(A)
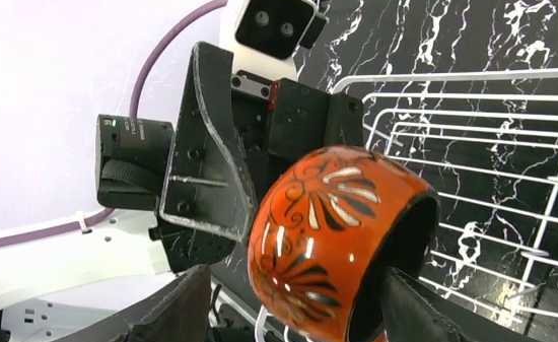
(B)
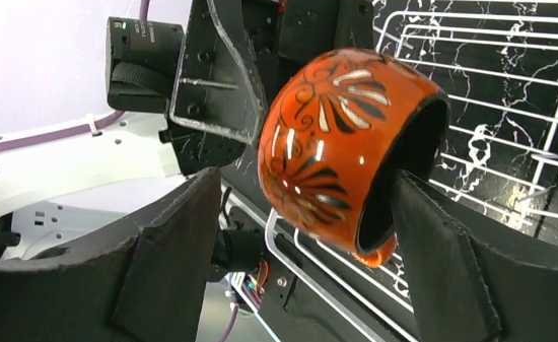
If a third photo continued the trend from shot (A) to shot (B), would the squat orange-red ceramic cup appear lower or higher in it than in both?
Higher

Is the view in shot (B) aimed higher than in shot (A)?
No

